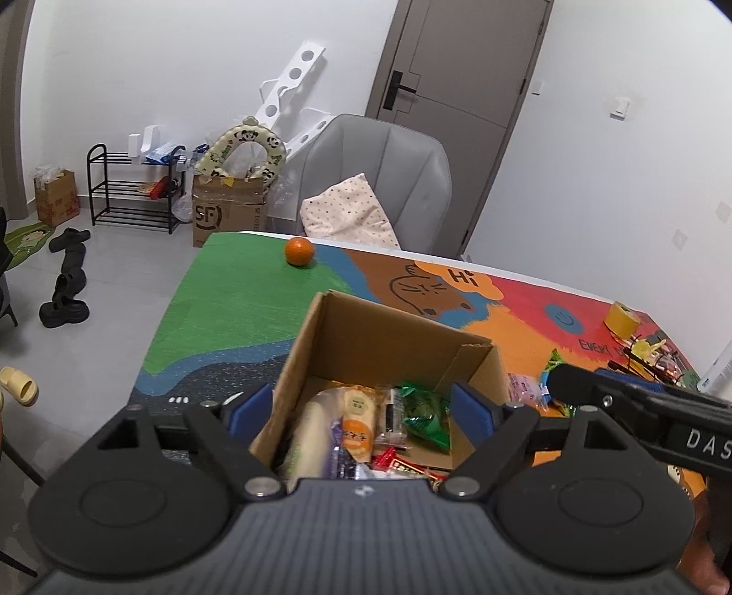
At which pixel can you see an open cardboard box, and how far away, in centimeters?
(394, 334), 28.2 centimeters

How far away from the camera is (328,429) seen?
0.739 ft

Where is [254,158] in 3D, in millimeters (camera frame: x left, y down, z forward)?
(533, -726, 1501)

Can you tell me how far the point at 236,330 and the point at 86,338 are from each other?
3.983ft

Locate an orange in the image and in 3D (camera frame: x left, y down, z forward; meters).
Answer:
[300,252], at (0.088, -0.076, 0.469)

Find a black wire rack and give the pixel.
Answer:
(650, 357)

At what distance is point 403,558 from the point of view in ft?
0.138

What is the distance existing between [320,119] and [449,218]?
1011 mm

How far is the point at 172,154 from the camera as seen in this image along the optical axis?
4.795 ft

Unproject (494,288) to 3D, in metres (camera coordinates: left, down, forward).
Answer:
(-0.238, -0.033, 0.588)

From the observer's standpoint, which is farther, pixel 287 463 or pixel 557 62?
pixel 557 62

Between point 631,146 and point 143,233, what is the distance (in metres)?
2.483

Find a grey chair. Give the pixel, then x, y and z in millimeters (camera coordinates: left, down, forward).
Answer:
[380, 179], at (-56, -415, 1061)

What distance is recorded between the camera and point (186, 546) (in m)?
0.040

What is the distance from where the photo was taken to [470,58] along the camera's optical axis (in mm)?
1473

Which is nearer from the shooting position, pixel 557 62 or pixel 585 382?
pixel 585 382

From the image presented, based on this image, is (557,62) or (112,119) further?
(112,119)

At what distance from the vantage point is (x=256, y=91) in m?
1.505

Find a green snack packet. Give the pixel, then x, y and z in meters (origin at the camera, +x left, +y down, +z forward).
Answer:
(423,408), at (-0.053, 0.089, 0.288)

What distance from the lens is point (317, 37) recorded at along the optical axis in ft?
4.460

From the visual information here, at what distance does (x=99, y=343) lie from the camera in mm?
1058

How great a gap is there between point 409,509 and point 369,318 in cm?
22.5

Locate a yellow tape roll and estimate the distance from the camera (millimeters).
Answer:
[621,317], 571 millimeters
